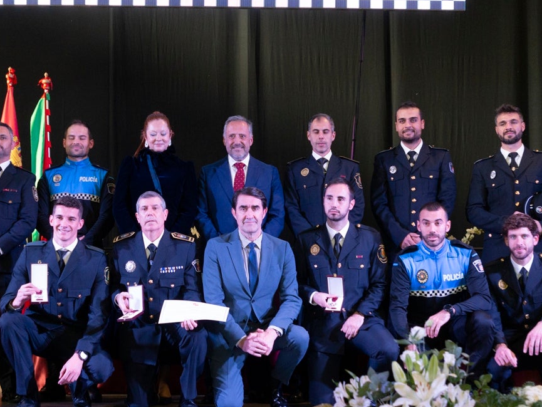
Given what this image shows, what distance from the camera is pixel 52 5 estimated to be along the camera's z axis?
5543mm

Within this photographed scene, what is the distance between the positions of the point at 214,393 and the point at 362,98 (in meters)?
3.17

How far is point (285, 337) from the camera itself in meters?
4.47

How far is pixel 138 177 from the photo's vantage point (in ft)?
16.3

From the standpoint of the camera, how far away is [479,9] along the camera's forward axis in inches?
265

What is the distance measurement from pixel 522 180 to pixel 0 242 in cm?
327

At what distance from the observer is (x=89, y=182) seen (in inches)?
206

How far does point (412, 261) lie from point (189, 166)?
1.49 m

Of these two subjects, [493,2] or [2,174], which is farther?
[493,2]

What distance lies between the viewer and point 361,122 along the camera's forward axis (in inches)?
264

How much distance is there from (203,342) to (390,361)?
1029 millimetres

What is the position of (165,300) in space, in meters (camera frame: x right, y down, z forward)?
(-0.60, 0.55, 4.61)

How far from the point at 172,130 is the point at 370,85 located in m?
1.69

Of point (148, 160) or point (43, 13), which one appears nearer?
point (148, 160)

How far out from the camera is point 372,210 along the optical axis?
5415 mm

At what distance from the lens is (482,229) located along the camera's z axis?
5.44 meters

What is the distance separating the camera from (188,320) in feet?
14.5

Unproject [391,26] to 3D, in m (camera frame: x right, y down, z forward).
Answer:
(0.99, -1.46, 6.69)

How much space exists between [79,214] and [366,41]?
124 inches

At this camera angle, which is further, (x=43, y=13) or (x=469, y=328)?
(x=43, y=13)

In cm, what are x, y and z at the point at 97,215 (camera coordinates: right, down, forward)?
(-115, 8, 529)
